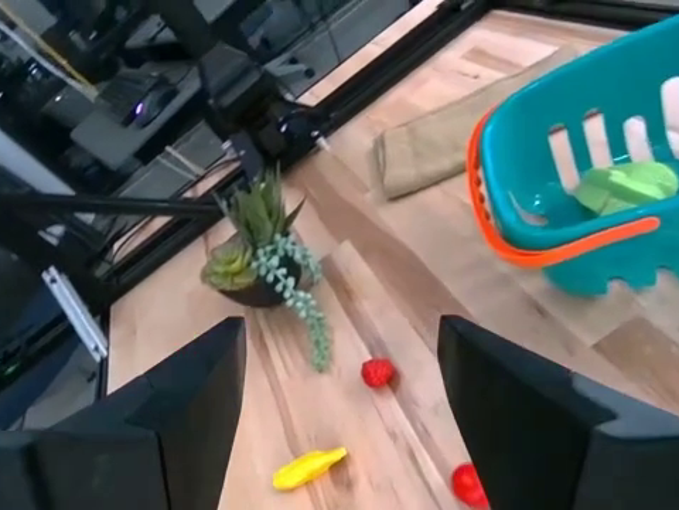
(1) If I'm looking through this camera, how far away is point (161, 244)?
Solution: 69.9 cm
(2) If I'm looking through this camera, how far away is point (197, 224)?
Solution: 68.3 cm
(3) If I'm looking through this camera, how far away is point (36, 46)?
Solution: 292.5 cm
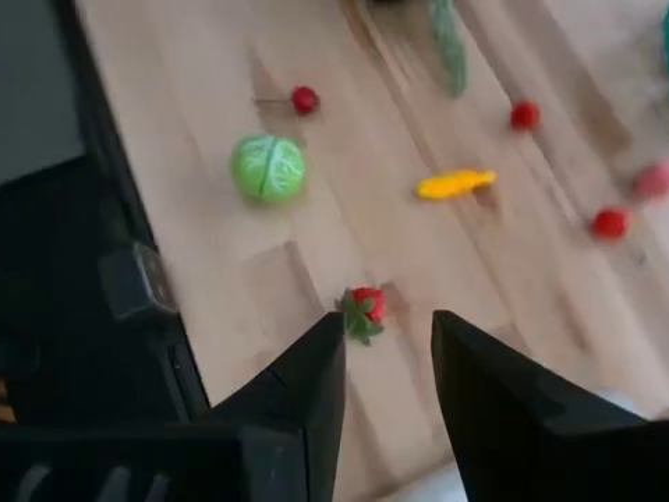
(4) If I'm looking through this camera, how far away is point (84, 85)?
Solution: 37.0 cm
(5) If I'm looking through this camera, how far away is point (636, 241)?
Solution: 35.6 cm
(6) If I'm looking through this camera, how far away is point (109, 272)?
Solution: 27.2 cm
